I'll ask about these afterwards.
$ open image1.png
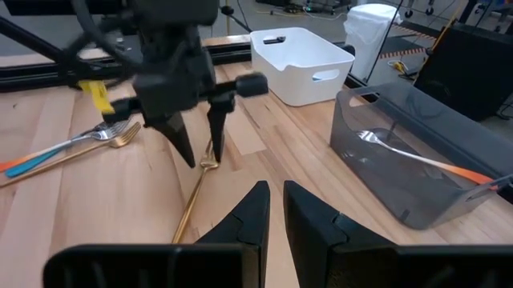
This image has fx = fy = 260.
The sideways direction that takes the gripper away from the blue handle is right.
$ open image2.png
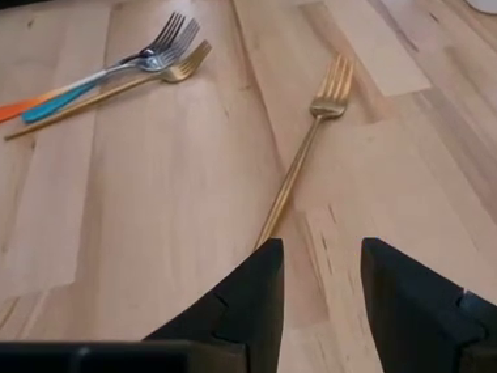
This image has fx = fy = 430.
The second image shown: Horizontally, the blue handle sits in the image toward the left.
